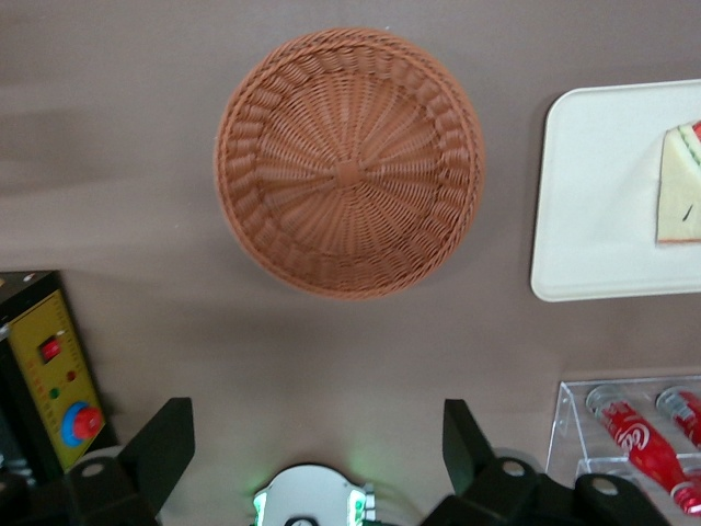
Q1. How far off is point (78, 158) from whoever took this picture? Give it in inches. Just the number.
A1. 20

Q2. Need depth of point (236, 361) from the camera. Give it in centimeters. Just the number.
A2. 62

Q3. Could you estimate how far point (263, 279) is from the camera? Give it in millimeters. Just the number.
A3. 570

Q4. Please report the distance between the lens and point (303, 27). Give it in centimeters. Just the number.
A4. 45

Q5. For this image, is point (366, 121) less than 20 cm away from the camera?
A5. no

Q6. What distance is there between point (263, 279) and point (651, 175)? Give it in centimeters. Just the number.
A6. 50

